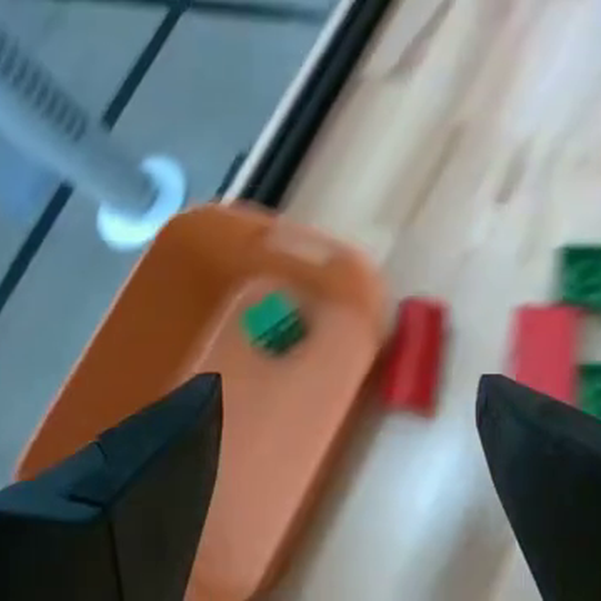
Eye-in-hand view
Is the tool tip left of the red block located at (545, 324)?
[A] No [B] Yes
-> B
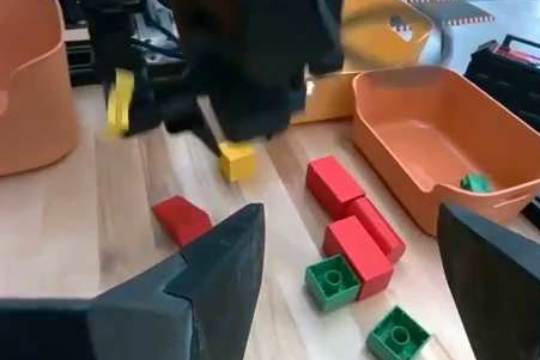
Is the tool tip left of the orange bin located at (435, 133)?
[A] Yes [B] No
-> A
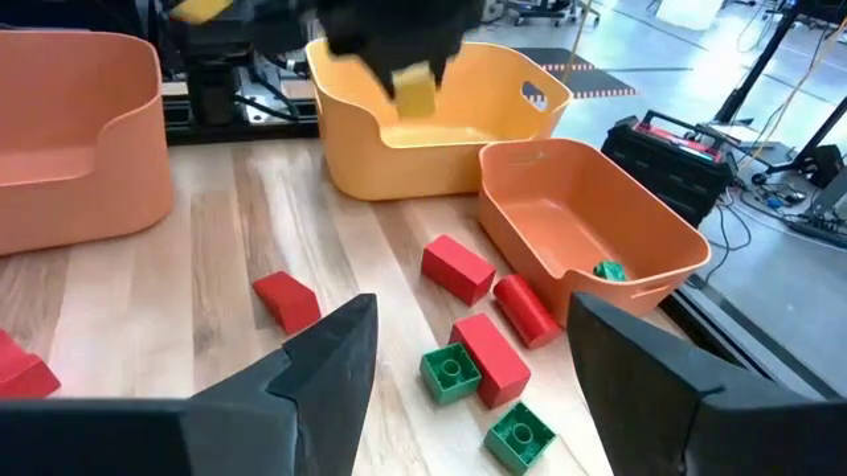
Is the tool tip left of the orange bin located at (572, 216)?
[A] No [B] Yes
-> B
